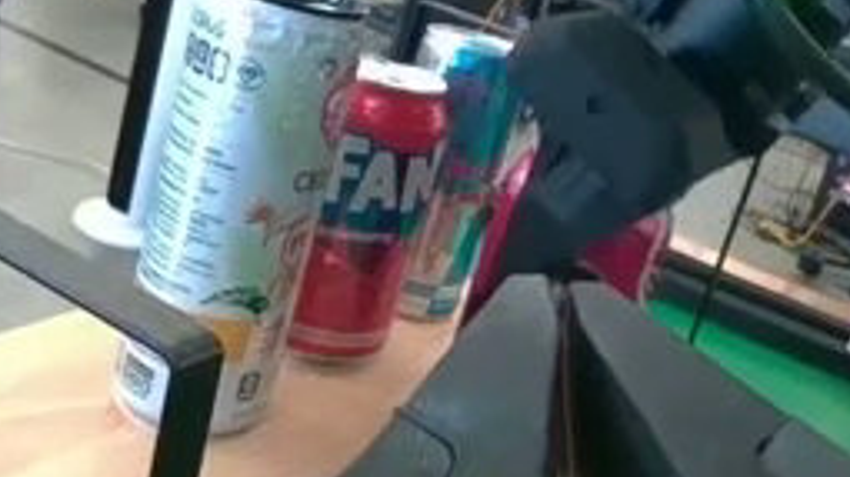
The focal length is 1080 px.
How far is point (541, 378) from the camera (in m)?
0.081
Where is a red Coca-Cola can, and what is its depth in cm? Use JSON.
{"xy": [391, 148], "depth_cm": 42.4}
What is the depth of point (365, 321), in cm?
45.0
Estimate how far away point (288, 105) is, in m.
0.345
